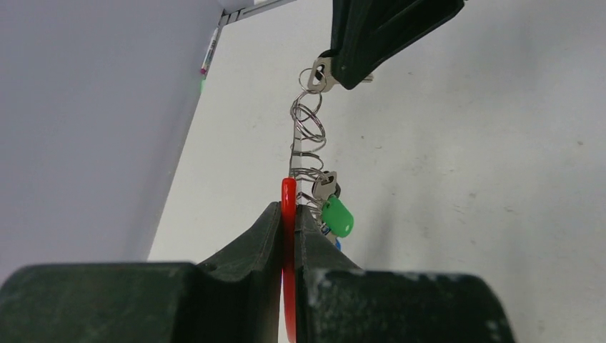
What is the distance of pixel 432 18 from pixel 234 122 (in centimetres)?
42.7

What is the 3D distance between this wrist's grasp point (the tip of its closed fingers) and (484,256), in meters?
0.241

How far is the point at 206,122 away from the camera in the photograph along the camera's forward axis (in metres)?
0.598

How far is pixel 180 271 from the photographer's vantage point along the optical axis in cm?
3.4

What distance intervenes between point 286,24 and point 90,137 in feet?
1.299

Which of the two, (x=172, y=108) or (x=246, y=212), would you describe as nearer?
(x=246, y=212)

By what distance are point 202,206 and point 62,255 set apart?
215mm

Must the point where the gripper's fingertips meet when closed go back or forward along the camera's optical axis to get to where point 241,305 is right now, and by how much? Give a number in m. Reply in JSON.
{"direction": "back", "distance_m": 0.100}

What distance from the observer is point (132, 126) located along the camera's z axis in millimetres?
561

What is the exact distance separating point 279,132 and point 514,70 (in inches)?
12.46

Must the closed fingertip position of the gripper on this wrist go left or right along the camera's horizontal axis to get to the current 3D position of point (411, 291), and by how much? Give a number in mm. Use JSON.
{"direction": "right", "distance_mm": 16}

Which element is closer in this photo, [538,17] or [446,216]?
[446,216]

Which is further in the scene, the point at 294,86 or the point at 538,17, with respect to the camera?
the point at 294,86

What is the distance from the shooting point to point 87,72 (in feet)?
1.616

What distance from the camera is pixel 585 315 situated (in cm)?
24.7

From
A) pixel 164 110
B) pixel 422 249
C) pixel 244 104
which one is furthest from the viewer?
pixel 164 110

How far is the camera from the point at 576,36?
0.326 meters

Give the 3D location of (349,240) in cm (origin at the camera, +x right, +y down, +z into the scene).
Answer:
(5.8, 7.7, 36.8)

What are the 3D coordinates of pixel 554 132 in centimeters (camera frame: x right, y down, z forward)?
(25.2, -4.3, 30.4)

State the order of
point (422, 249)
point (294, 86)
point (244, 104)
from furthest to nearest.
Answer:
1. point (244, 104)
2. point (294, 86)
3. point (422, 249)

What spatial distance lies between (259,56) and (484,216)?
47.3 cm

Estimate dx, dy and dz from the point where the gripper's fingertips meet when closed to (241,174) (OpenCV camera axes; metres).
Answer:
(-0.092, -0.018, 0.350)

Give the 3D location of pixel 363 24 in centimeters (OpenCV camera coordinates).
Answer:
(3.4, -8.2, 16.7)

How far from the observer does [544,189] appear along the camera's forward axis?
0.290 m

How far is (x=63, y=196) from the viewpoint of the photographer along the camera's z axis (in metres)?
0.464

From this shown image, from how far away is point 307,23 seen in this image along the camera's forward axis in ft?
1.822

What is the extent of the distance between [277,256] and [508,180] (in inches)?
11.74
